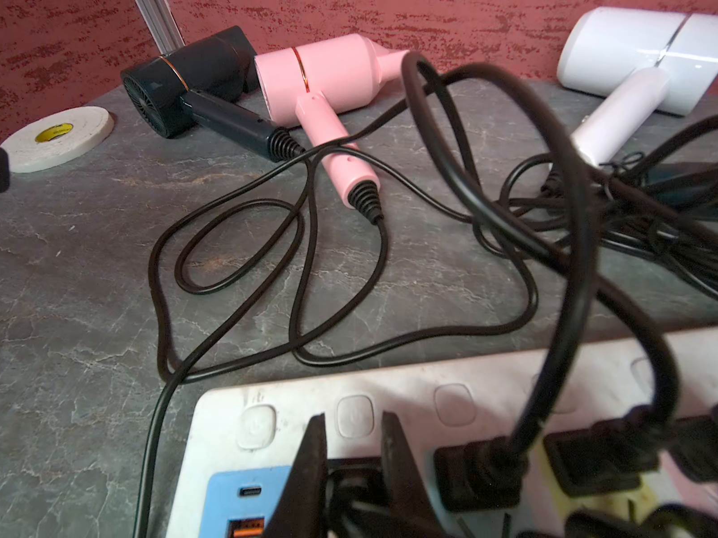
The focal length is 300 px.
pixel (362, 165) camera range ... 0.227 m
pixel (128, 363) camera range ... 0.184 m
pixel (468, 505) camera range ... 0.097 m
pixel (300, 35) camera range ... 0.461 m
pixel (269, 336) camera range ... 0.186 m
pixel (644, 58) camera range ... 0.259 m
